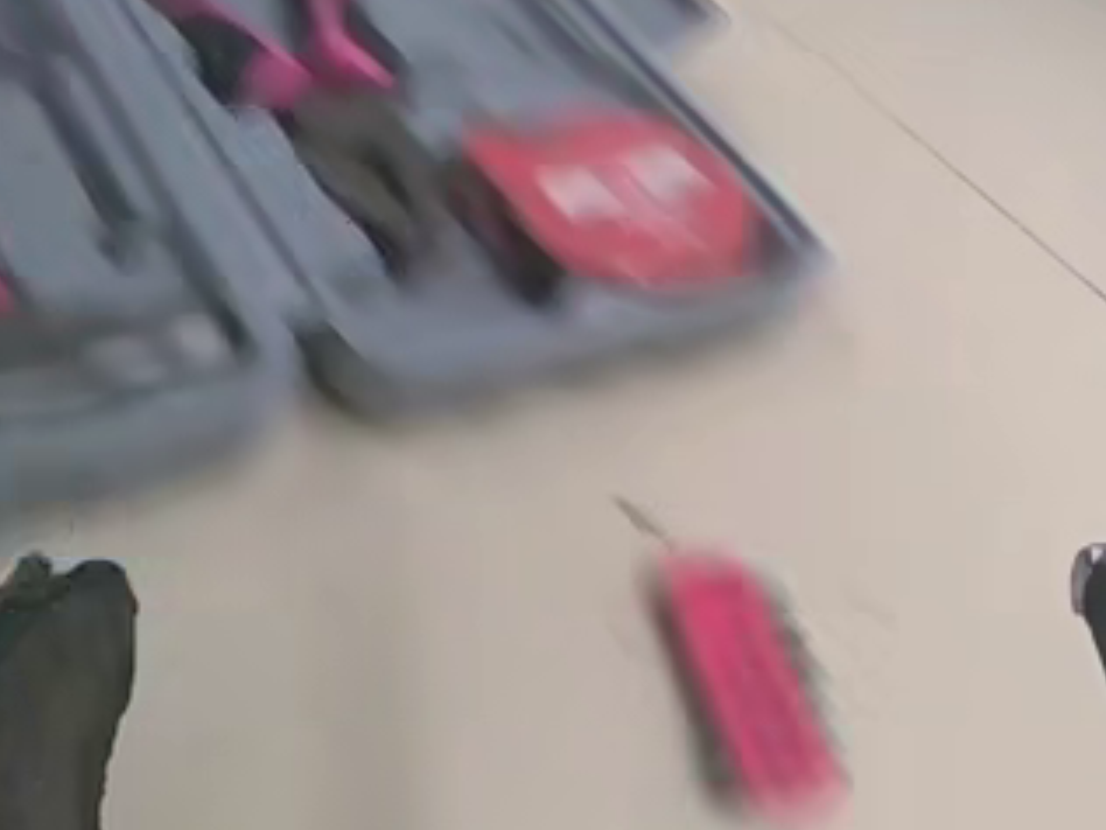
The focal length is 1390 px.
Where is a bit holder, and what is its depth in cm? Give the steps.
Location: (747, 670)
Edge pixels: (672, 676), (798, 634)
Span in pixels = √((798 − 672)² + (676 − 634)²) = 133 px
Actual span ≈ 2.5 cm
Depth = focal length × actual span / span in pixels = 1390 × 2.5 / 133 = 26.1 cm
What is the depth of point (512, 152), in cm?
30.6
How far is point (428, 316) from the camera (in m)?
0.280
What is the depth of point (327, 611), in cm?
23.9
